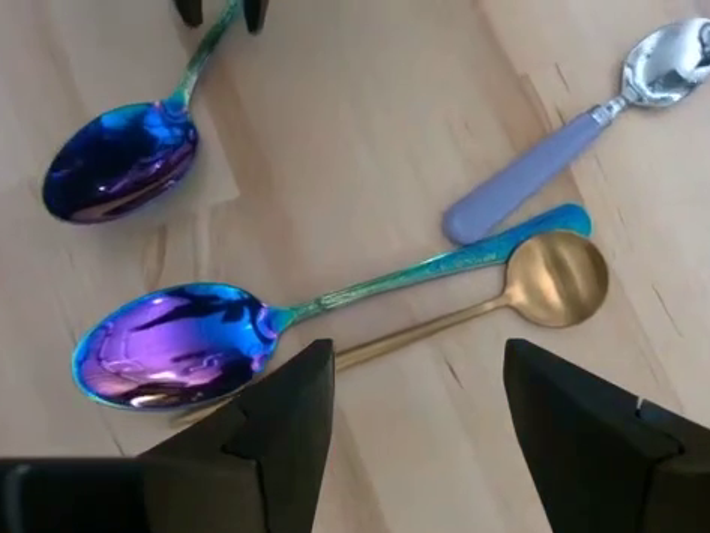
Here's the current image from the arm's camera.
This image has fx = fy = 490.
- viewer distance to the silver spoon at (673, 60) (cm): 22.1
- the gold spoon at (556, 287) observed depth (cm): 19.3
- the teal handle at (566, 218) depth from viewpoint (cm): 21.2
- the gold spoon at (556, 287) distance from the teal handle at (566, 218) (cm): 3.7
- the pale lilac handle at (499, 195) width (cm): 1.6
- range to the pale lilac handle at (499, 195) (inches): 8.2
